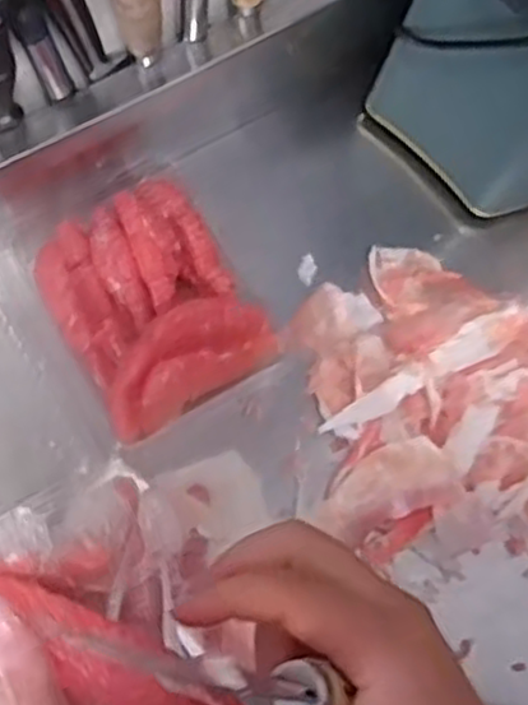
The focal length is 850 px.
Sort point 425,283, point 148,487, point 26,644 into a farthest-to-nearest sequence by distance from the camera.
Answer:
point 425,283
point 148,487
point 26,644

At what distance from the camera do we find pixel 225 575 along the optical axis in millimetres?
301

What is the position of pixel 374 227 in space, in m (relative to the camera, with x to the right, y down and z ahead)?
(0.086, -0.102, 0.707)

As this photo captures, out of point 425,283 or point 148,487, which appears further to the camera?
point 425,283

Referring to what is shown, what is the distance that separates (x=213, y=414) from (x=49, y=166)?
0.625 ft

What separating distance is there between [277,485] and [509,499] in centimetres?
13.8

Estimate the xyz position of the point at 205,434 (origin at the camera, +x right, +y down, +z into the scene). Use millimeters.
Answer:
(-39, 51, 541)

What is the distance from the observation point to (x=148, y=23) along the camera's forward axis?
0.47 m

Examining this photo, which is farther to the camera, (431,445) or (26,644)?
(431,445)

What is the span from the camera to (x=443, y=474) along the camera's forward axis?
1.680ft

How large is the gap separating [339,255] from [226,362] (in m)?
0.23

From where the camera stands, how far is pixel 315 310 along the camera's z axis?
1.855 ft

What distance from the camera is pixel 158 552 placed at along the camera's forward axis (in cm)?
30.9

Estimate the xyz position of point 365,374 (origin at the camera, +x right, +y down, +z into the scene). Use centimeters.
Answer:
(6.0, 1.3, 54.5)

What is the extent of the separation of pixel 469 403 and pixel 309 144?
0.27m

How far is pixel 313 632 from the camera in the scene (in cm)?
27.3

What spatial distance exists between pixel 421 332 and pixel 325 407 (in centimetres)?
7.5

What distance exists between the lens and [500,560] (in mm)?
541

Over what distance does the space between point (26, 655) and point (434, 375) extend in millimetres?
352

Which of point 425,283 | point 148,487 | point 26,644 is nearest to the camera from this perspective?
point 26,644

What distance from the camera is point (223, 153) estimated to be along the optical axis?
2.271ft

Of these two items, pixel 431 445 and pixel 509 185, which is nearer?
pixel 431 445

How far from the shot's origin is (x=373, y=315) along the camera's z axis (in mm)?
578
